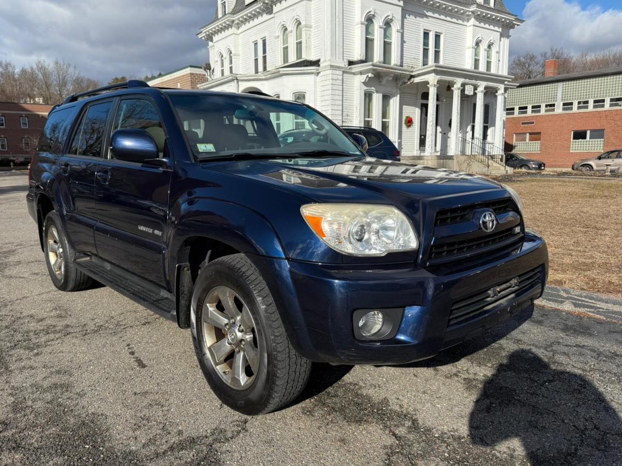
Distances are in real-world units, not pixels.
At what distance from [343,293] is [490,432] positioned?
3.68ft

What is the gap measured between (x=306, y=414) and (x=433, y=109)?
76.6 ft

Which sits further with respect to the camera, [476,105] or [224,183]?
[476,105]

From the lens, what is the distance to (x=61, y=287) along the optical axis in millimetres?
4735

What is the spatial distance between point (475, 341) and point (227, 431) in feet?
6.55

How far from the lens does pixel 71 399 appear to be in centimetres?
271

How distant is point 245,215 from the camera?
2367mm

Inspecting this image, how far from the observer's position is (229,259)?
246 cm

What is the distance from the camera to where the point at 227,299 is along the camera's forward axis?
2551 mm

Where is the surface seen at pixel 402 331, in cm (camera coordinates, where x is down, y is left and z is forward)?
(46, -43, 218)

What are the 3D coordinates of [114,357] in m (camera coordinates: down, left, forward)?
(0.88, 1.38, 3.25)

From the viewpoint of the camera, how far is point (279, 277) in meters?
2.19

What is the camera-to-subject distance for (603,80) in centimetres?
3556

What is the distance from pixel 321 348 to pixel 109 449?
116 centimetres

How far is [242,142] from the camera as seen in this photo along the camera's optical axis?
3281mm

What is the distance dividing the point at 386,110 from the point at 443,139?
16.2ft

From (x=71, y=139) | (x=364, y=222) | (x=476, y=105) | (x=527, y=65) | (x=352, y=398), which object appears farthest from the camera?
(x=527, y=65)

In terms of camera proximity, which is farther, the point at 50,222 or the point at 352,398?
the point at 50,222

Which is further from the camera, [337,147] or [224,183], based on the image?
[337,147]

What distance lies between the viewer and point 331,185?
8.00 feet

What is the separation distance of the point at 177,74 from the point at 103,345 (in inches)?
1430

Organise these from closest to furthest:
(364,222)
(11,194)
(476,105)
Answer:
(364,222) < (11,194) < (476,105)

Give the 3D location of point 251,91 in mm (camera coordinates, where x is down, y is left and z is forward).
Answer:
(-7486, 3145, 24258)
